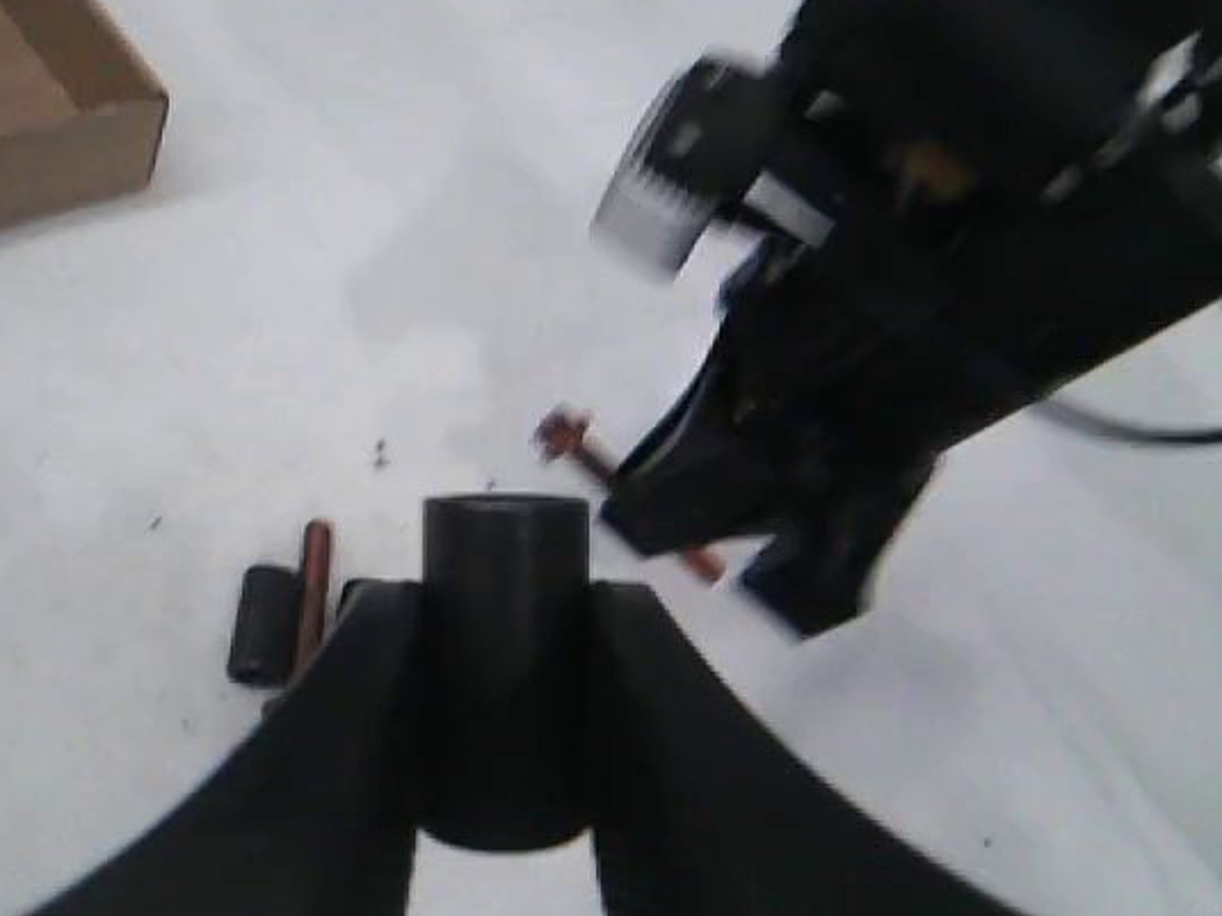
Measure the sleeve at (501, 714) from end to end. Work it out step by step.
Real span ~ 3.2 cm
Edges: (500, 853), (504, 494)
Span in the image = sqrt((504 - 500)**2 + (853 - 494)**2) = 359 px
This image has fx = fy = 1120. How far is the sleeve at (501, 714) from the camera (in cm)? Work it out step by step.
Depth = focal length * real span / span in the image = 1120 * 3.2 / 359 = 10.0 cm
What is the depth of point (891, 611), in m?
0.449
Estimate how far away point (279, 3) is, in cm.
51.8
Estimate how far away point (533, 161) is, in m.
0.523
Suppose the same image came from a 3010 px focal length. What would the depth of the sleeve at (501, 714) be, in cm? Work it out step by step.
Depth = focal length * real span / span in the image = 3010 * 3.2 / 359 = 26.8 cm
